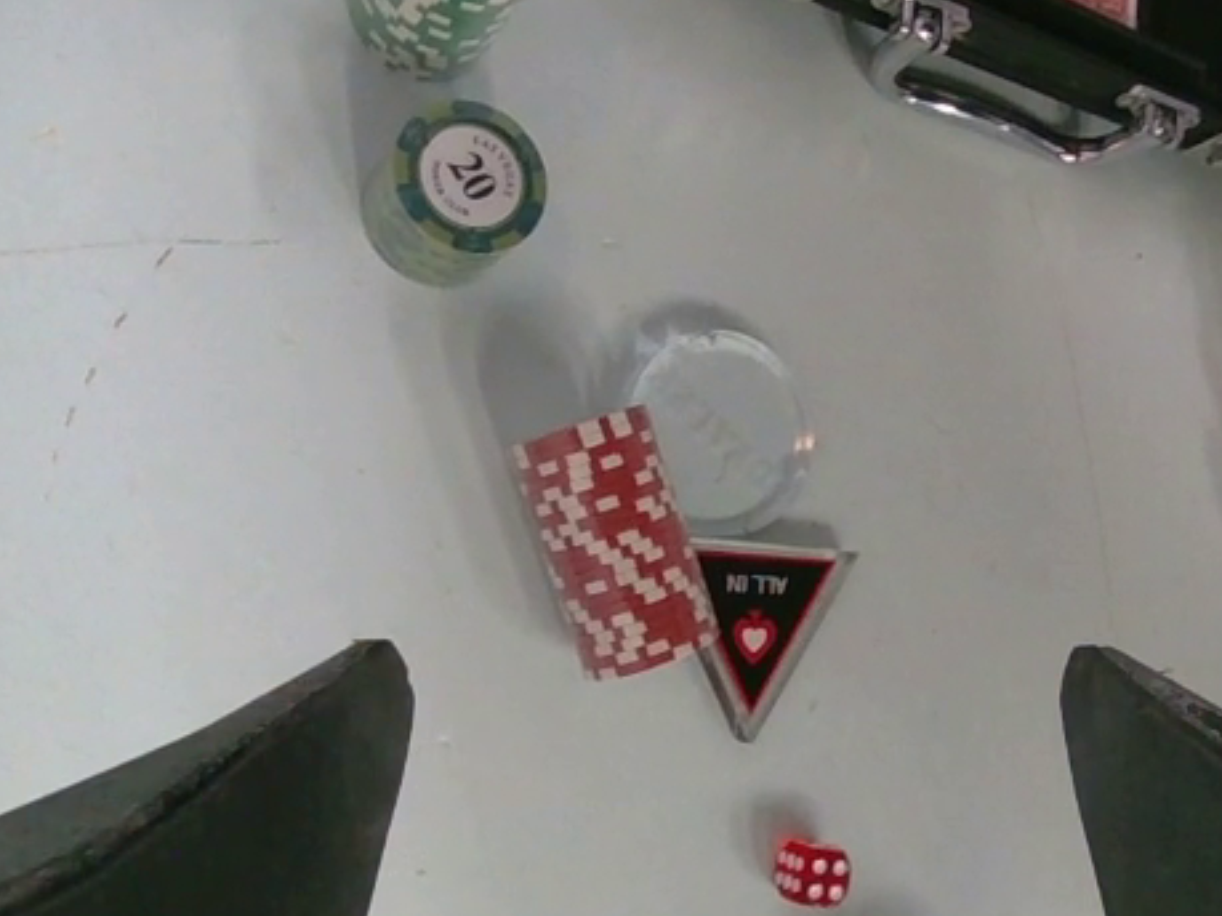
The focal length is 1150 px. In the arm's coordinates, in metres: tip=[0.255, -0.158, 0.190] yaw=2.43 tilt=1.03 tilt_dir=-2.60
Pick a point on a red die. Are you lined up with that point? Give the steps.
Red die: pixel (808, 864)
Going straight down, the gripper lands at: (419, 639)
Offset right in the picture ~ 0.117 m
Offset up in the picture ~ -0.070 m
Picture right, in the arm's axes = (cos(yaw), sin(yaw)) = (cos(2.43), sin(2.43)) = (-0.757, 0.653)
Picture up, in the arm's axes = (-sin(yaw), cos(yaw)) = (-0.653, -0.757)
Move = offset right * picture right + offset up * picture up = 0.117 * (-0.757, 0.653) + (-0.070) * (-0.653, -0.757) = (-0.043, 0.129) m
Target = tip + move = (0.255, -0.158) + (-0.043, 0.129) = (0.212, -0.029) m
Length of the move = sqrt((-0.043)**2 + 0.129**2) = 0.136 m
Lined up (within 0.02 m)? 0.136 >= 0.02, so no
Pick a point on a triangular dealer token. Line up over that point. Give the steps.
Triangular dealer token: pixel (770, 581)
Going straight down, the gripper lands at: (419, 639)
Offset right in the picture ~ 0.105 m
Offset up in the picture ~ 0.017 m
Picture right, in the arm's axes = (cos(yaw), sin(yaw)) = (cos(2.43), sin(2.43)) = (-0.757, 0.653)
Picture up, in the arm's axes = (-sin(yaw), cos(yaw)) = (-0.653, -0.757)
Move = offset right * picture right + offset up * picture up = 0.105 * (-0.757, 0.653) + 0.017 * (-0.653, -0.757) = (-0.091, 0.056) m
Target = tip + move = (0.255, -0.158) + (-0.091, 0.056) = (0.164, -0.102) m
Length of the move = sqrt((-0.091)**2 + 0.056**2) = 0.107 m
Lined up before moving (within 0.02 m)? 0.107 >= 0.02, so no
